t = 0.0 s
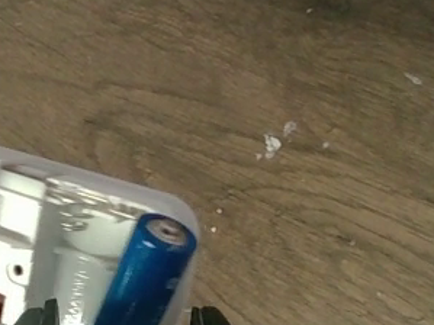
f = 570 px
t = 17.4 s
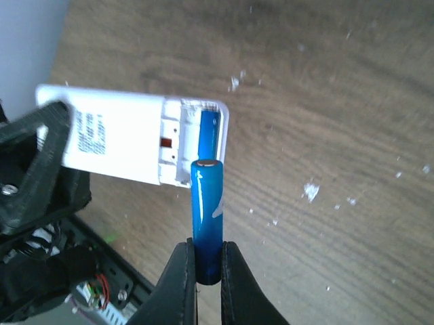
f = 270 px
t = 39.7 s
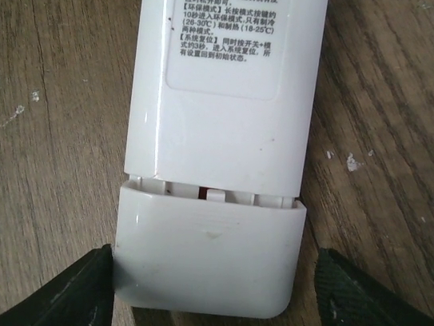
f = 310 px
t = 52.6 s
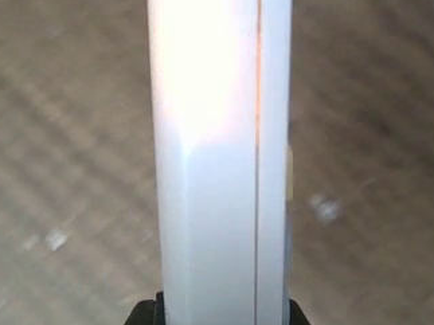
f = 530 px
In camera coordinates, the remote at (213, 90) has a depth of 55mm.
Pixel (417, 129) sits 170mm from the camera.
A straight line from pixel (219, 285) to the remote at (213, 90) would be 23mm long.
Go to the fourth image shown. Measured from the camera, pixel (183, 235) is 61mm away.
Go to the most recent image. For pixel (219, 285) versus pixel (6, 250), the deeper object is pixel (6, 250).
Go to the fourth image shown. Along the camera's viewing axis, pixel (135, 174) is 178mm out.
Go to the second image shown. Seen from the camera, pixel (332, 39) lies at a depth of 286mm.
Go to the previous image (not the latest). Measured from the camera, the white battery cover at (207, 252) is 90mm away.
